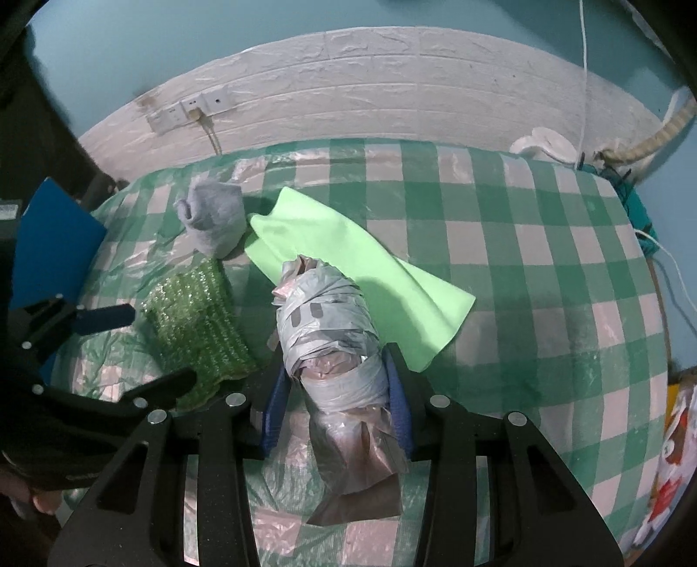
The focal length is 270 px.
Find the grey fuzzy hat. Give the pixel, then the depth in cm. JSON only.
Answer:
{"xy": [216, 220], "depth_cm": 17.9}

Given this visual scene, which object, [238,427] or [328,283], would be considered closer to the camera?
[238,427]

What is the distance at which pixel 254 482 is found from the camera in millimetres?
130

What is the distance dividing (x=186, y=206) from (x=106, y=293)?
14.3cm

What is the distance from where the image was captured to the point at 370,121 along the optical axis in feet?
1.96

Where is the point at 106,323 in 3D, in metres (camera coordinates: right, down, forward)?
(-0.167, 0.029, 0.141)

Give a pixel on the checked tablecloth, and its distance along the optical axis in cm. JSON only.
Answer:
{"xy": [523, 271], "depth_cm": 16.2}

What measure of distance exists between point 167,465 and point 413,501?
0.447 feet

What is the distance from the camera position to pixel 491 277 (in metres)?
0.17

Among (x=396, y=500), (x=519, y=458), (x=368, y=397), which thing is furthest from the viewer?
(x=396, y=500)

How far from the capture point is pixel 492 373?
14.1 cm

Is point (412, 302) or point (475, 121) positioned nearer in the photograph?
point (412, 302)

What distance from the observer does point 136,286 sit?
0.667 feet

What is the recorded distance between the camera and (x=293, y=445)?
142 mm

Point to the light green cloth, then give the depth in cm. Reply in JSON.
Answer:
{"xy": [349, 257], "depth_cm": 17.6}

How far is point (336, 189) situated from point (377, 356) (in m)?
0.15

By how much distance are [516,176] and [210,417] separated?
258 millimetres

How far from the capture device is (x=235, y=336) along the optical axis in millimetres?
170

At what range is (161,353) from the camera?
171mm

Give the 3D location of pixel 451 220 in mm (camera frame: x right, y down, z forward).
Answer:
(86, -47, 186)
